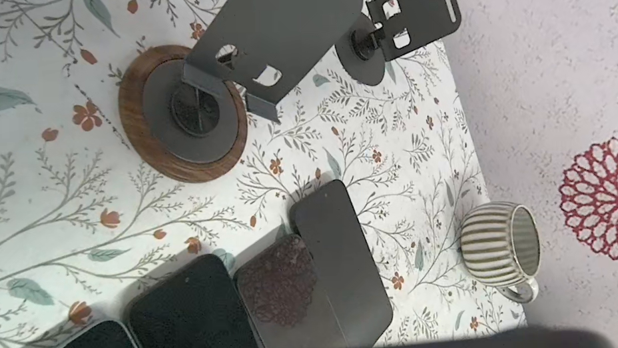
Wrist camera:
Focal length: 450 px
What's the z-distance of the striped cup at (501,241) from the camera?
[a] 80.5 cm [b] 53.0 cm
b

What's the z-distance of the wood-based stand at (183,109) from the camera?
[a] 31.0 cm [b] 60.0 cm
a

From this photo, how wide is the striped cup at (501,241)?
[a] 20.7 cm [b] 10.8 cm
b

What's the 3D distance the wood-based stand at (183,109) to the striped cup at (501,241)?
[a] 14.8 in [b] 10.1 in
a

